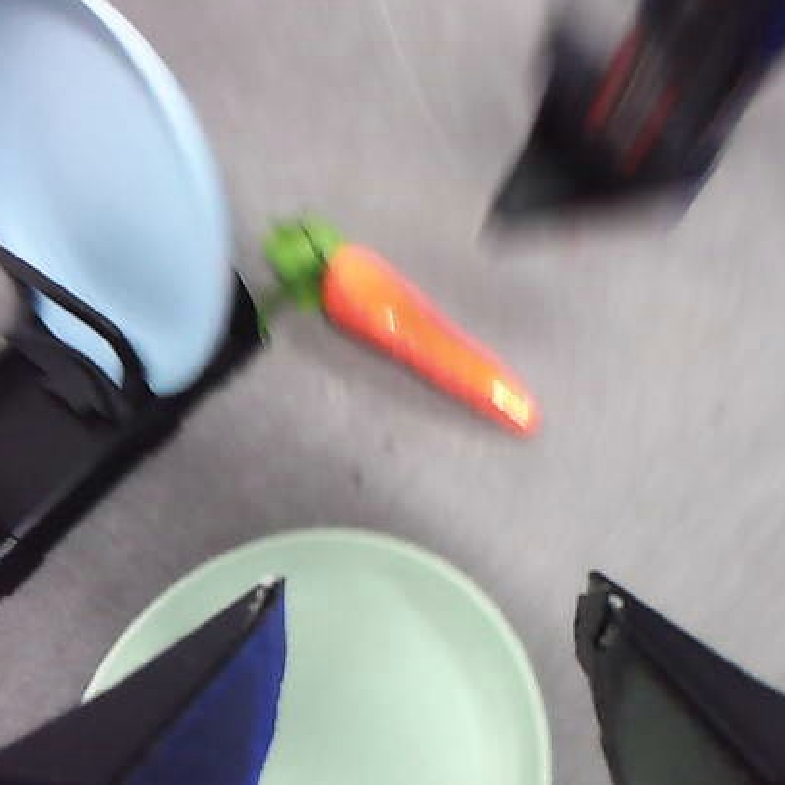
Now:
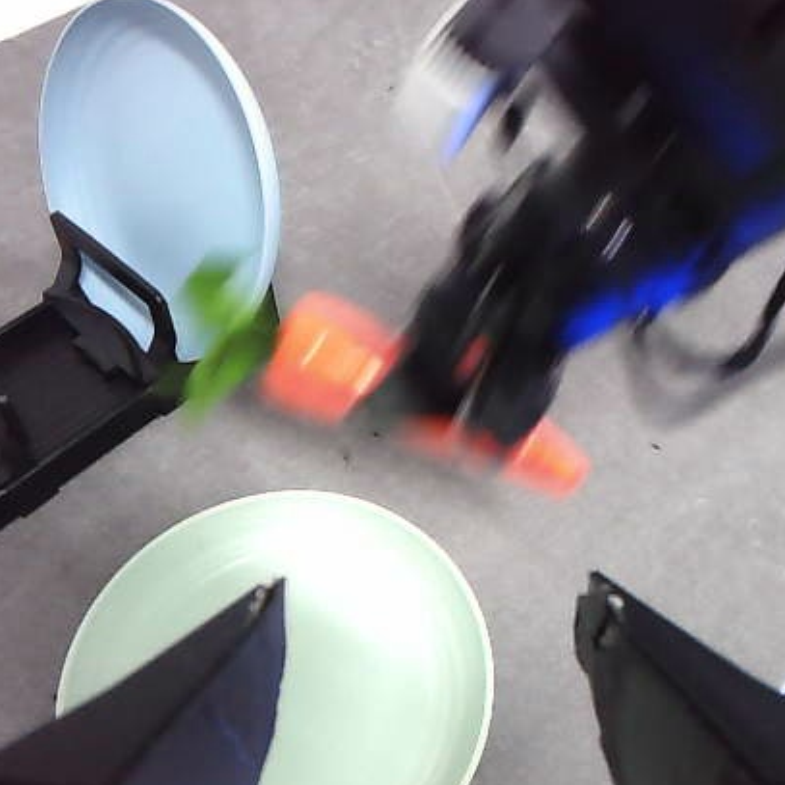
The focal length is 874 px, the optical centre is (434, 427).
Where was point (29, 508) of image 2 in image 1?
[13, 585]
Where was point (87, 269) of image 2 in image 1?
[42, 301]
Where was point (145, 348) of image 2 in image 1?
[117, 381]
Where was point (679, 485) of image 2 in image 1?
[752, 461]
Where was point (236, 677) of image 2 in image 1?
on the gripper
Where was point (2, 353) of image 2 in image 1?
out of view
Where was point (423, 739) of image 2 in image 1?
out of view
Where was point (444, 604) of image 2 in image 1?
[483, 649]
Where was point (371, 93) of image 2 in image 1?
[343, 35]
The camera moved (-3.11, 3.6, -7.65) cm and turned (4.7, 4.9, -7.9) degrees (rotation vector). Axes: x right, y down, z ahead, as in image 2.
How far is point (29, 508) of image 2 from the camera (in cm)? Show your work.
In image 1: (13, 585)
Lens distortion: small
With the camera's turn undone = (13, 585) rotated by (-4.7, -4.9, 7.9) degrees = (-115, 601)
Shift in x = -115 - 29 = -144 px
Pixels from centre = -115 - 434 = -549 px
Depth = (focal length · move right - pixels from centre · move ahead) / shift = (874 · (-3.11) - (-549) · (-7.65)) / (-144) = (-2718.14 - 4199.85) / (-144) = -6917.99 / (-144) = 48.0 cm
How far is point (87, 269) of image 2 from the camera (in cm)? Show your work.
In image 1: (42, 301)
Lens distortion: small
With the camera's turn undone = (42, 301) rotated by (-4.7, -4.9, 7.9) degrees = (-29, 310)
Shift in x = -29 - 87 = -116 px
Pixels from centre = -29 - 434 = -463 px
Depth = (focal length · move right - pixels from centre · move ahead) / shift = (874 · (-3.11) - (-463) · (-7.65)) / (-116) = (-2718.14 - 3541.95) / (-116) = -6260.09 / (-116) = 54.0 cm
